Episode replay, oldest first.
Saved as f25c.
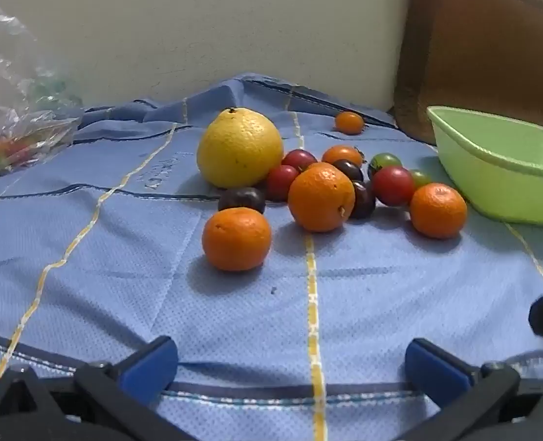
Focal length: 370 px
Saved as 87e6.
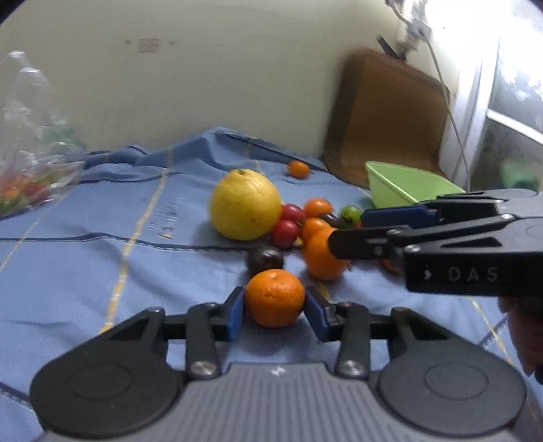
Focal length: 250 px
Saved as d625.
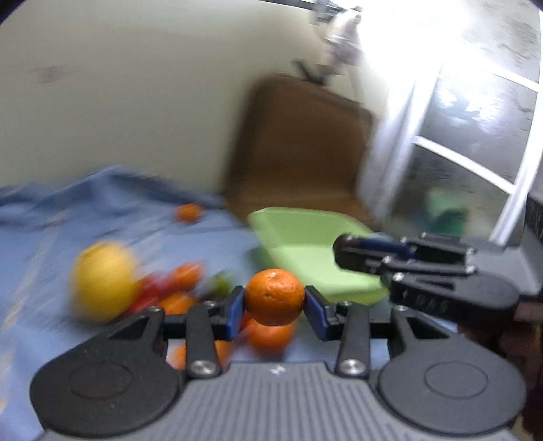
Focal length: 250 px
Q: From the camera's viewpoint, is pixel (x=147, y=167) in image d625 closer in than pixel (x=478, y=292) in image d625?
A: no
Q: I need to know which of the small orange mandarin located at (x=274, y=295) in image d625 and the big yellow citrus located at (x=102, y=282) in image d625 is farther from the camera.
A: the big yellow citrus
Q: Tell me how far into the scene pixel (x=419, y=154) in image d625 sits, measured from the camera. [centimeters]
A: 58.0 cm
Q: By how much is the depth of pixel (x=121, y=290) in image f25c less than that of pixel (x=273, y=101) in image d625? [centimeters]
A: 22.9 cm
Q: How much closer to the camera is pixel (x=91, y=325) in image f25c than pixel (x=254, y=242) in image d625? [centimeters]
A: 20.8 cm
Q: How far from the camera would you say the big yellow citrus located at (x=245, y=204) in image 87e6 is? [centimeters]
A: 19.9 cm
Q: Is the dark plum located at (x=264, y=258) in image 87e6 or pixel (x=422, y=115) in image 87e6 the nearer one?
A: the dark plum located at (x=264, y=258) in image 87e6
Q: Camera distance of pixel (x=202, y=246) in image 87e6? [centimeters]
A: 21.4 cm
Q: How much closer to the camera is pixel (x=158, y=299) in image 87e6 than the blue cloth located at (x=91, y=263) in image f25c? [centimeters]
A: 4.2 cm
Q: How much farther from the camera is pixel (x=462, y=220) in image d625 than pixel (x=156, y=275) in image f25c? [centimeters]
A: 31.2 cm
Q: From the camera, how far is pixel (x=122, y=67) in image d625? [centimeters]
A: 26.5 cm
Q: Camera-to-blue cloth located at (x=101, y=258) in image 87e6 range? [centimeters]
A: 17.5 cm
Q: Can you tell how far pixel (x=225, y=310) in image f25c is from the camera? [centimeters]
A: 16.6 cm
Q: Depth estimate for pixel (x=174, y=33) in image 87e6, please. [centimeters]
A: 28.6 cm
